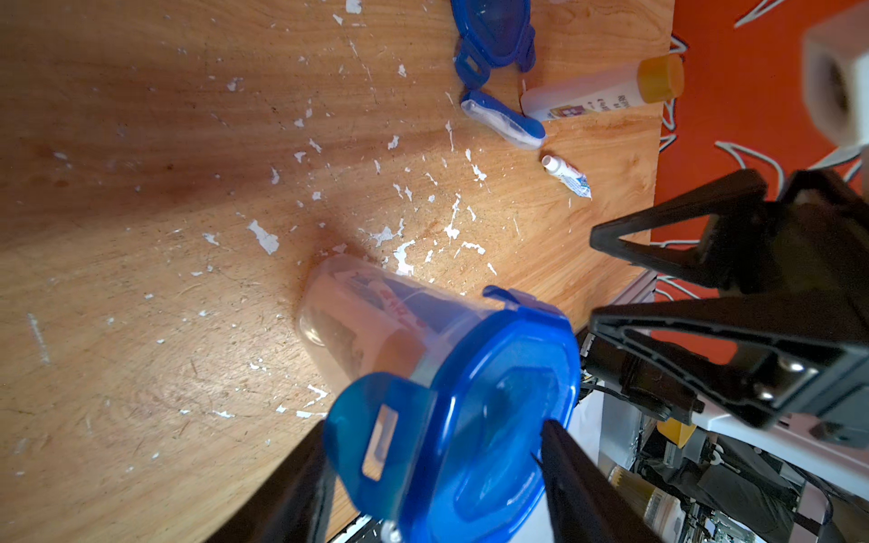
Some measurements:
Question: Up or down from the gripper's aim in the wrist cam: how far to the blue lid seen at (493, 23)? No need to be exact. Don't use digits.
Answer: up five inches

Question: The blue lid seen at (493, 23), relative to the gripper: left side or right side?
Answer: right

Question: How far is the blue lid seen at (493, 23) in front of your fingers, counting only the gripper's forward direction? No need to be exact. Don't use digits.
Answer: nine inches

